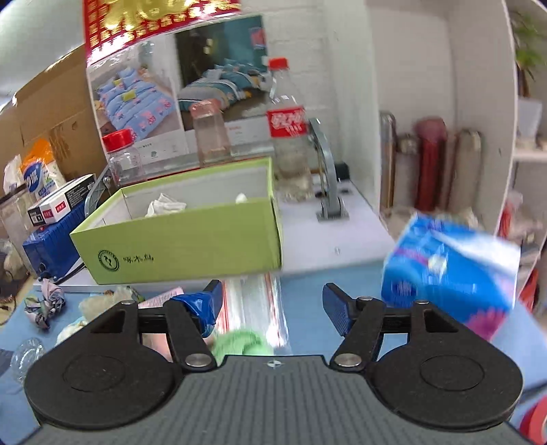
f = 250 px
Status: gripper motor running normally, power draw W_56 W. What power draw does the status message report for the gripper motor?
W_56 W
Of point column 155, row 103 and point column 459, row 238, which is a longer way from the camera?
point column 155, row 103
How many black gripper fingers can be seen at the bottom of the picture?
Two black gripper fingers can be seen.
The spot @ column 164, row 205 is how far from the camera in mm?
about 397 mm
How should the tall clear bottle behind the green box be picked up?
Grip it gently around the middle and keep it upright so it doesn't tip over or get crushed.
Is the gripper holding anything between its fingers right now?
No, there is nothing held between its fingers.
Where along the depth axis is the spot @ column 448, row 267, counting from the camera in mm?
about 187 mm
